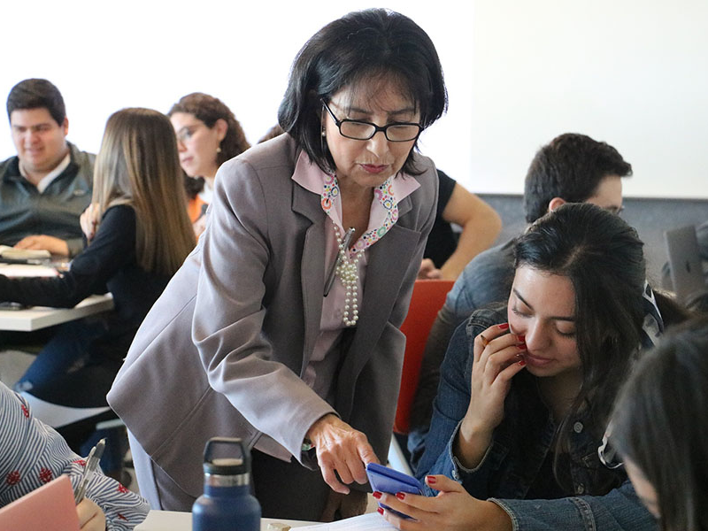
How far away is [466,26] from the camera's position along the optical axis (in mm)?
4790

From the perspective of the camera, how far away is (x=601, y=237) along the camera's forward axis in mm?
1451

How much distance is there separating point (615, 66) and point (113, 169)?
298cm

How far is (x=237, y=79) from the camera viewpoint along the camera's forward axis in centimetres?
501

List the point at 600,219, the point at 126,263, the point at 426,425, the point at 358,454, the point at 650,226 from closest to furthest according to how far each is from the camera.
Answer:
1. the point at 358,454
2. the point at 600,219
3. the point at 426,425
4. the point at 126,263
5. the point at 650,226

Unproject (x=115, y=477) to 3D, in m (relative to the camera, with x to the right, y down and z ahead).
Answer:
(-0.81, 0.72, 3.02)

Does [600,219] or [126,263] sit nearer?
[600,219]

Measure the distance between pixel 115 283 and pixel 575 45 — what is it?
2.96 metres

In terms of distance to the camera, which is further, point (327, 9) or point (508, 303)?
point (327, 9)

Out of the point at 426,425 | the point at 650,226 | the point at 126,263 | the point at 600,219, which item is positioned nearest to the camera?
the point at 600,219

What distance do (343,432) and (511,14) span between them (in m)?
3.95

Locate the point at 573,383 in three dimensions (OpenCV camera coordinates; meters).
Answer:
(0.39, 0.21, 1.56)

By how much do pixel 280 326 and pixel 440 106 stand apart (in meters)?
0.46

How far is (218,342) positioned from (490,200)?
3.72 meters

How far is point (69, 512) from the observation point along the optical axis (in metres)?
1.10

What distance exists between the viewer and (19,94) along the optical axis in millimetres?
3678

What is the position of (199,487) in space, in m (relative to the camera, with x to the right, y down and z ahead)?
(-0.27, 0.39, 1.55)

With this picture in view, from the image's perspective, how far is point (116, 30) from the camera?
501cm

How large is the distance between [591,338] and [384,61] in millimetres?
550

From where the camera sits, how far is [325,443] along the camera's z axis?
4.08ft

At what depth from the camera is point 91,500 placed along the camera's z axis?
1.30 meters

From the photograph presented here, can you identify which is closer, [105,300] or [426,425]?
[426,425]

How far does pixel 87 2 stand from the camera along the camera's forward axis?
16.5 ft
